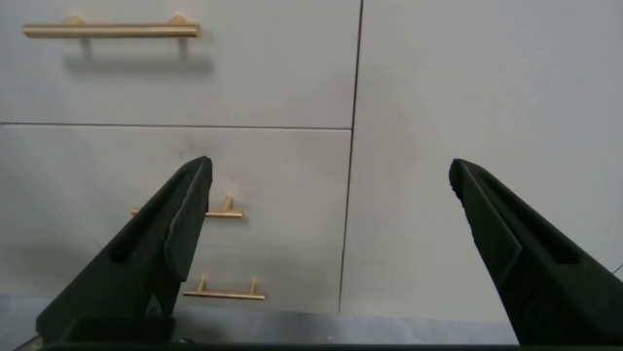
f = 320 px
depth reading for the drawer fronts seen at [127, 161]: 37.7 cm.
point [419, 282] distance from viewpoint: 57.3 cm.
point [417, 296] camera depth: 62.0 cm.
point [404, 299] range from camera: 63.4 cm.
